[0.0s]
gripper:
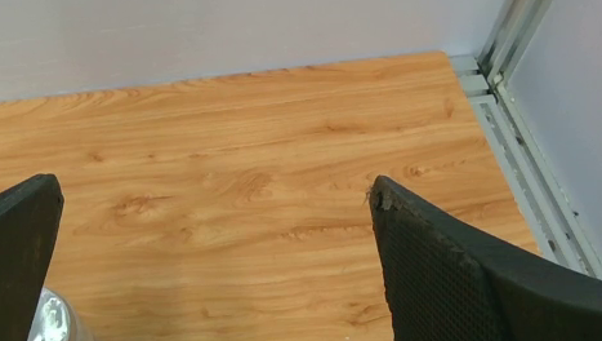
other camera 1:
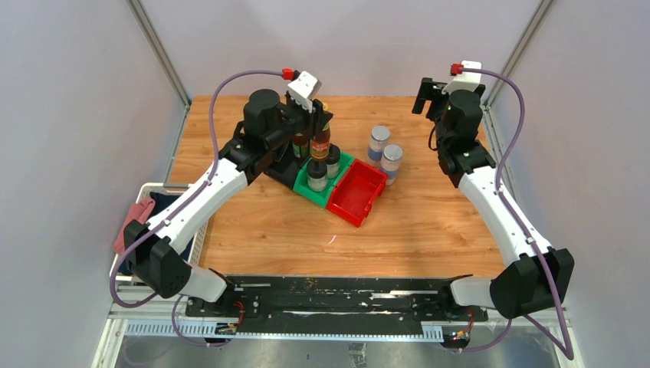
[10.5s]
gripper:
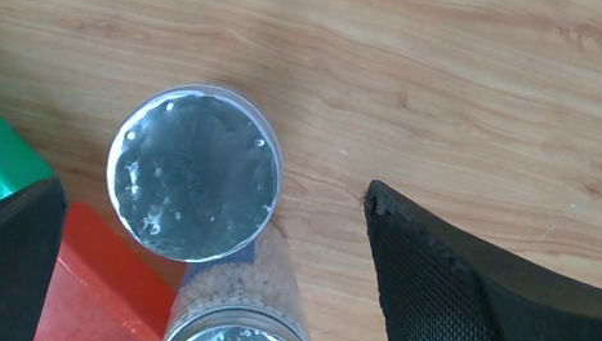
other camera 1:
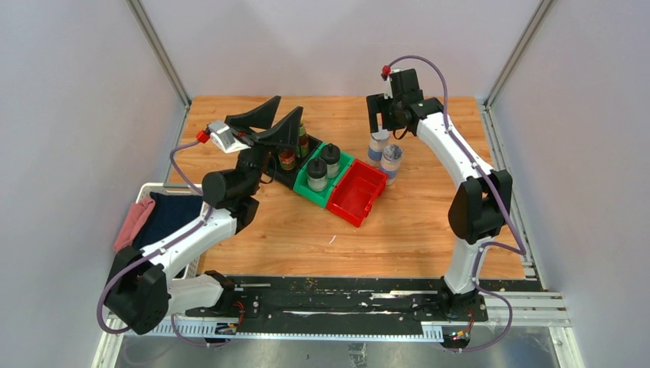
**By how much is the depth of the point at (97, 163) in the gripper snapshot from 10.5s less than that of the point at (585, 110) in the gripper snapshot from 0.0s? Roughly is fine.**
24 centimeters.

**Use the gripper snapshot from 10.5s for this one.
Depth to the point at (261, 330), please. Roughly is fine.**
Roughly 19 centimeters.

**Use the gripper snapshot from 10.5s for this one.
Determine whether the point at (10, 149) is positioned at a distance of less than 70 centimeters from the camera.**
Yes.

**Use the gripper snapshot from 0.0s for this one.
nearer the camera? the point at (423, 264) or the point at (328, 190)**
The point at (423, 264).

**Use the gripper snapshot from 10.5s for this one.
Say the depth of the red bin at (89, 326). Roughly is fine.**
Roughly 33 centimeters.

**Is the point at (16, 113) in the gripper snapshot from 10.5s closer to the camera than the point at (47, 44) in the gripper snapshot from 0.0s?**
Yes.

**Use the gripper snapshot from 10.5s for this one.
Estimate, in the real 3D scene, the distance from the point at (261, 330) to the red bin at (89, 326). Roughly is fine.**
Roughly 19 centimeters.

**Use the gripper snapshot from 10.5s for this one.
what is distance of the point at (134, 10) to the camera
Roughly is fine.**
Roughly 31 centimeters.

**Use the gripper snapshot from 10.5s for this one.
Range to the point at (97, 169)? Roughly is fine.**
Roughly 32 centimeters.

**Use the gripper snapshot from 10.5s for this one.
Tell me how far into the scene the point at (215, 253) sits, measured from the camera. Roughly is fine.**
Roughly 18 centimeters.

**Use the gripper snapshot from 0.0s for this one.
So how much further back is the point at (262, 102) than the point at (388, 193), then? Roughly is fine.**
Roughly 46 centimeters.

